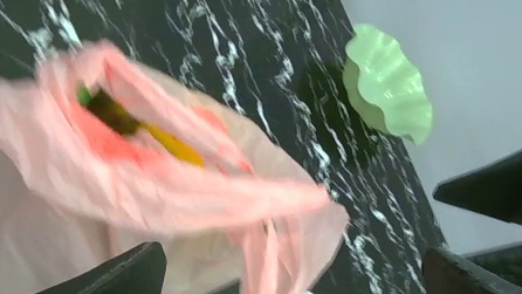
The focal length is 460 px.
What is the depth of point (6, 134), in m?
0.195
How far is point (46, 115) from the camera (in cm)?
19.9
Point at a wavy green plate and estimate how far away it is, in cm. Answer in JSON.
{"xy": [386, 93], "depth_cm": 86.5}
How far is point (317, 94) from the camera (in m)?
0.726
